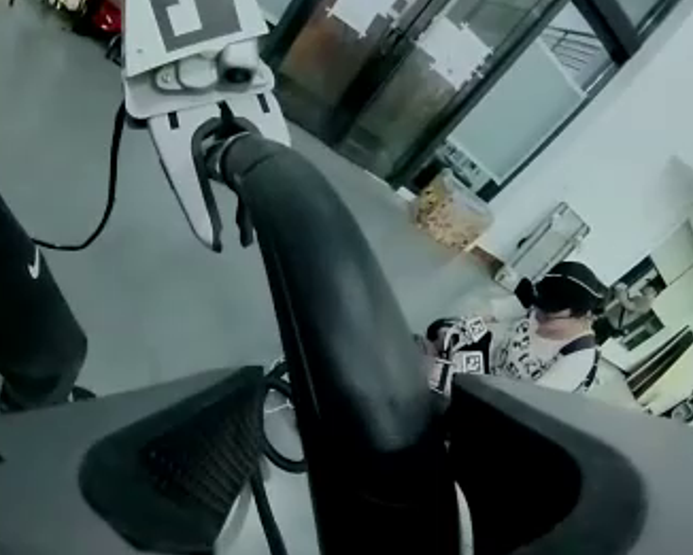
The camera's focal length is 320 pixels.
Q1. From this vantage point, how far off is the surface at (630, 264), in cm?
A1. about 364.7 centimetres

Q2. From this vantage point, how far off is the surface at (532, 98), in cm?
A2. about 251.3 centimetres

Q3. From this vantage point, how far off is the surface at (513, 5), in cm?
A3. about 188.5 centimetres

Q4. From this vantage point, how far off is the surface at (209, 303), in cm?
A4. about 124.1 centimetres

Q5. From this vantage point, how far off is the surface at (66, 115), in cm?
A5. about 119.5 centimetres

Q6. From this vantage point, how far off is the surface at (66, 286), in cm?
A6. about 89.9 centimetres

